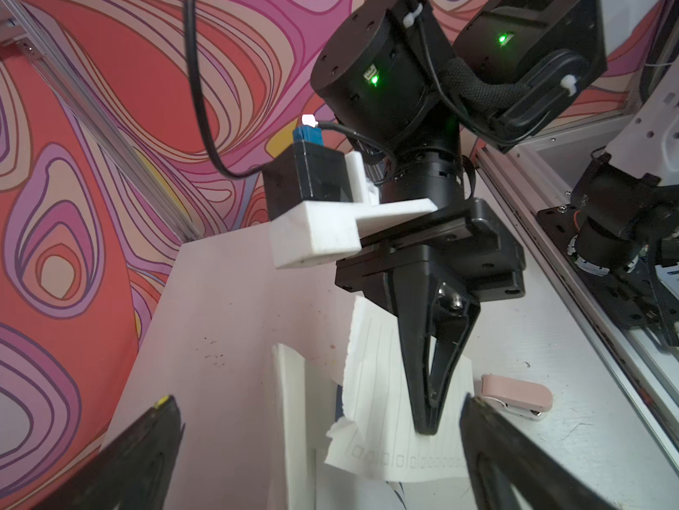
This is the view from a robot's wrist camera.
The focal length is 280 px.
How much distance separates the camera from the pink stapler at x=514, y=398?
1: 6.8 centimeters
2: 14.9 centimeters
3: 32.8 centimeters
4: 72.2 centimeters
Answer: 3
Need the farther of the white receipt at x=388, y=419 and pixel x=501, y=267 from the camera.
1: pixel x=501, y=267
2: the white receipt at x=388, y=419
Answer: 1
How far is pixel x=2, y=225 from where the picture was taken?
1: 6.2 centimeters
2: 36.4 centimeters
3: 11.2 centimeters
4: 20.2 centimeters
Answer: 2
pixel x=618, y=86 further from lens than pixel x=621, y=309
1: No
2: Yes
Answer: 2
